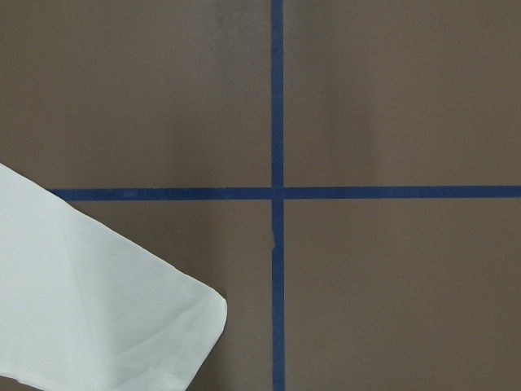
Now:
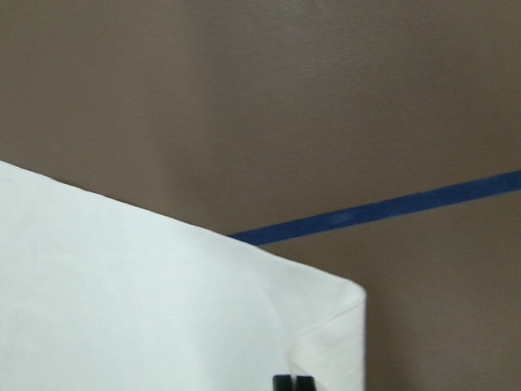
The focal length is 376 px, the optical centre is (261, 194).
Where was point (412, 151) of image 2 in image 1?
[115, 160]
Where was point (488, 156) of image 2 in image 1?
[161, 177]
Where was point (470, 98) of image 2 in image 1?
[160, 136]
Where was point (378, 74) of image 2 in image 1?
[108, 101]
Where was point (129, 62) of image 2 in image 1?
out of view
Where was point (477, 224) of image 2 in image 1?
[143, 220]
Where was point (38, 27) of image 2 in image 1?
out of view
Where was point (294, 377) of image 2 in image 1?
out of view
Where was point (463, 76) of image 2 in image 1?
[160, 120]
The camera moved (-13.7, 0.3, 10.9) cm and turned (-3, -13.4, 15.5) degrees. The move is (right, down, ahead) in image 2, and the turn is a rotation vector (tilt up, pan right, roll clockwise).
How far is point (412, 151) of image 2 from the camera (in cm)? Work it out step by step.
Same point in image 1: (115, 160)
Lens distortion: small
Corrected for the turn = (115, 160) rotated by (3, 13.4, -15.5) degrees = (202, 170)
Shift in x = 202 - 412 = -210 px
Pixels from centre = 202 - 261 = -59 px
Depth = (focal length * move right - pixels from centre * move ahead) / shift = (376 * (-13.7) - (-59) * 10.9) / (-210) = (-5151.2 - (-643.1)) / (-210) = -4508.1 / (-210) = 21.5 cm
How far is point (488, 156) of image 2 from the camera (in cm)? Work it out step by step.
Same point in image 1: (161, 177)
Lens distortion: small
Corrected for the turn = (161, 177) rotated by (3, 13.4, -15.5) degrees = (247, 173)
Shift in x = 247 - 488 = -241 px
Pixels from centre = 247 - 261 = -14 px
Depth = (focal length * move right - pixels from centre * move ahead) / shift = (376 * (-13.7) - (-14) * 10.9) / (-241) = (-5151.2 - (-152.6)) / (-241) = -4998.6 / (-241) = 20.7 cm
